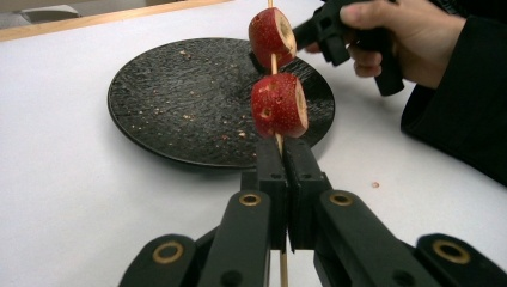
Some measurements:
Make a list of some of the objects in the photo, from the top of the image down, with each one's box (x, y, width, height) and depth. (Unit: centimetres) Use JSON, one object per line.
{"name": "red fruit piece", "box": [249, 7, 48, 61], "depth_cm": 13.5}
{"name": "black plate", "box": [108, 38, 227, 131], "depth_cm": 24.6}
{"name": "red fruit piece", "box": [251, 73, 58, 65], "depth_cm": 12.1}

